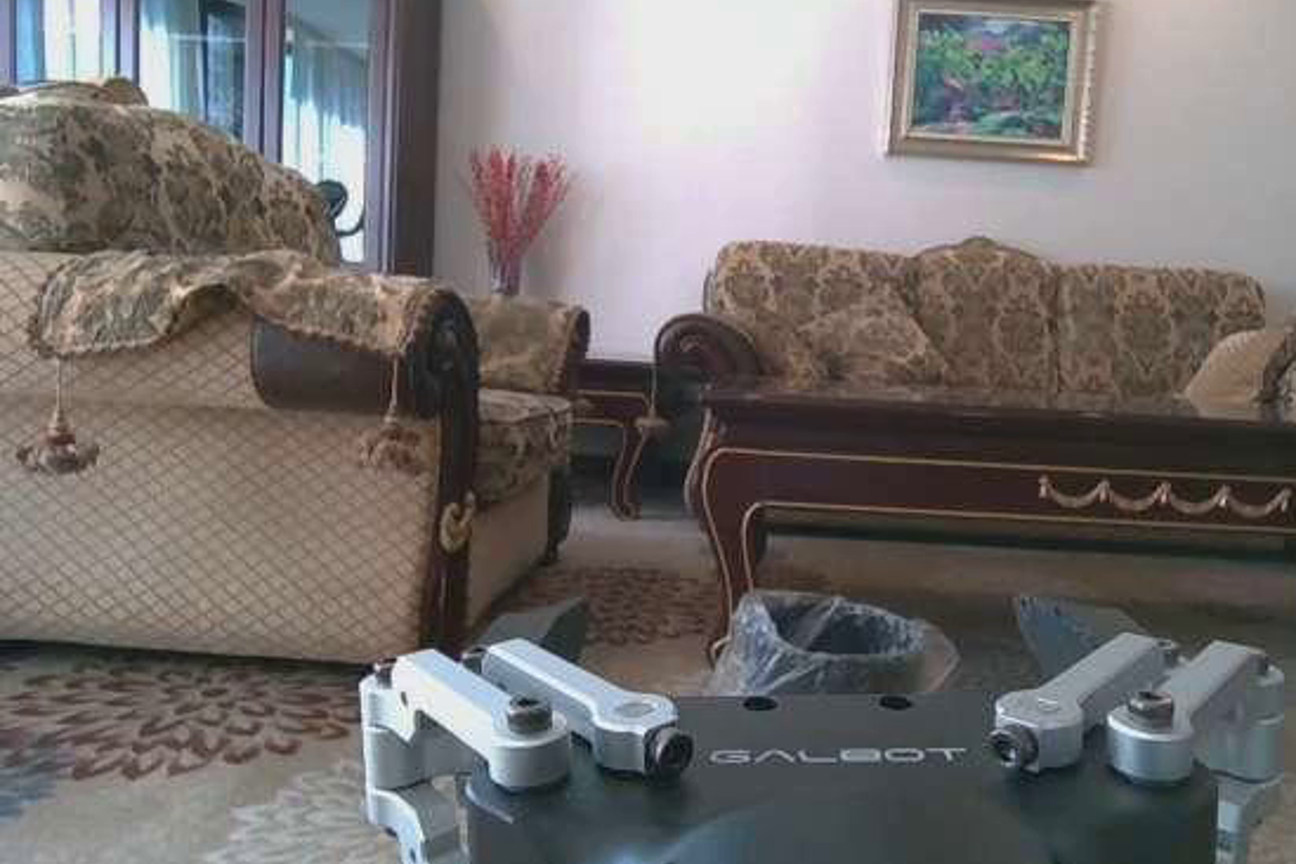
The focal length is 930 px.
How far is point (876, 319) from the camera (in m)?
3.245
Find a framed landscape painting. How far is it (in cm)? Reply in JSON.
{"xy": [995, 64], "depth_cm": 361.9}
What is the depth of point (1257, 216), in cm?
365.4
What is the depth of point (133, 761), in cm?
121.5
